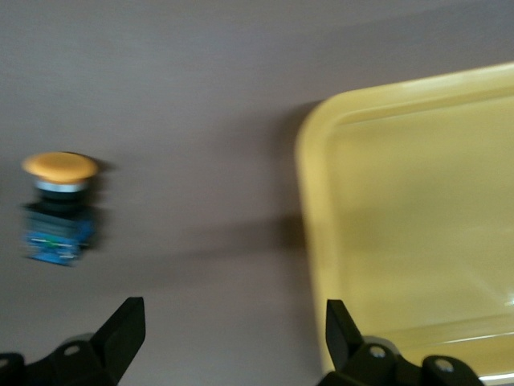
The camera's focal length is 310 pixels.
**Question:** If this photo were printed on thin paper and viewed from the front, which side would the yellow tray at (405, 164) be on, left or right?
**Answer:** Right

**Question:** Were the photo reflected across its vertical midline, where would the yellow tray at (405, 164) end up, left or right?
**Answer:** Left

